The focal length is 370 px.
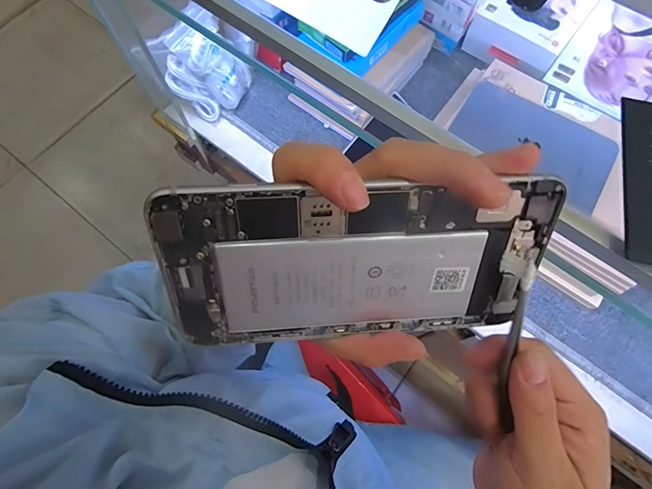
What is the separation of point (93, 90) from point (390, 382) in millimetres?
1489

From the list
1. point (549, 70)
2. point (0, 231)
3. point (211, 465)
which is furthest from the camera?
point (0, 231)

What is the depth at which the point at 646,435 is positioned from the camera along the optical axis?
1.463ft

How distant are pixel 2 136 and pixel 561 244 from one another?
1.65m

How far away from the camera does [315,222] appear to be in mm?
142

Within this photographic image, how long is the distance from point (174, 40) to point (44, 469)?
20.13 inches

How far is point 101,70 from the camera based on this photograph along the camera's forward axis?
4.606 ft

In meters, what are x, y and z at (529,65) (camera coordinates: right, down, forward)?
(0.302, -0.266, 0.555)

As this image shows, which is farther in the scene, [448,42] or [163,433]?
[448,42]

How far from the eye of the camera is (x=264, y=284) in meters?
0.16

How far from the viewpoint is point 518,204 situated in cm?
14.7

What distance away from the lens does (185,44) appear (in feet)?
1.67

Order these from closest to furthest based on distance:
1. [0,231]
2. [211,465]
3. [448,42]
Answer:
[211,465], [448,42], [0,231]

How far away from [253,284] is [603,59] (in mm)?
649

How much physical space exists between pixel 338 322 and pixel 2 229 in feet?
5.23

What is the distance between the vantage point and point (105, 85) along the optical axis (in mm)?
1396

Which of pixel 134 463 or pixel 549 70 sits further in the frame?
pixel 549 70

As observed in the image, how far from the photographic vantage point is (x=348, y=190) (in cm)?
12.2

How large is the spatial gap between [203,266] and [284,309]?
0.04 m

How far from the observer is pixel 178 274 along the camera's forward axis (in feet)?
0.49

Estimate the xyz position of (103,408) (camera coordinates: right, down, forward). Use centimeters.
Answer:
(-11.5, 8.5, 19.3)

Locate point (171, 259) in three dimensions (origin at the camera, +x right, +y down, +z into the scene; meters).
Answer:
(-0.060, 0.006, 0.144)

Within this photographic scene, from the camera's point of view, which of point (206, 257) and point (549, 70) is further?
point (549, 70)
